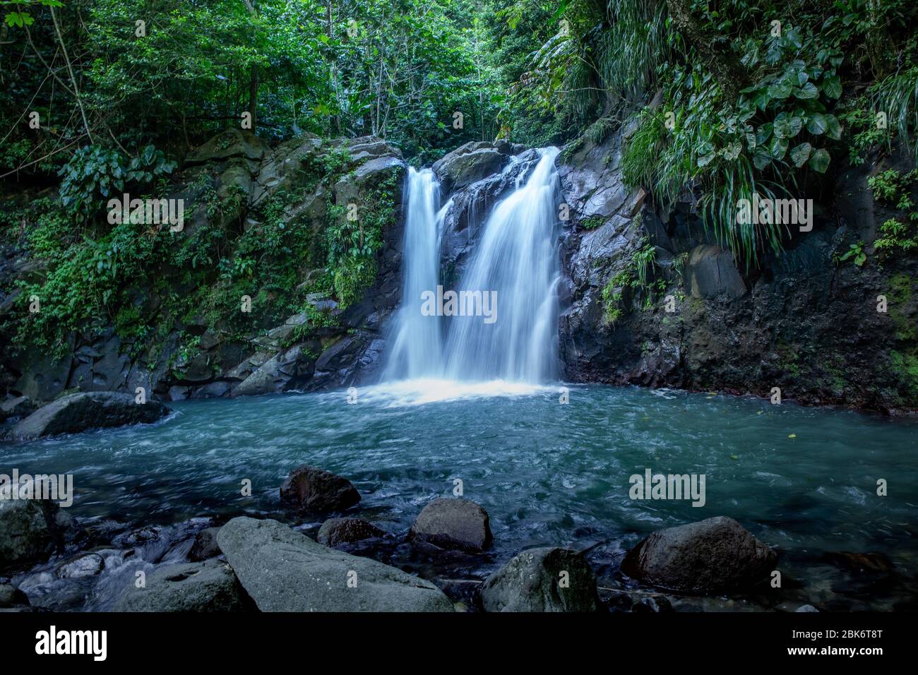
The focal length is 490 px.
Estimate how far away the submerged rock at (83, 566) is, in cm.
343.8
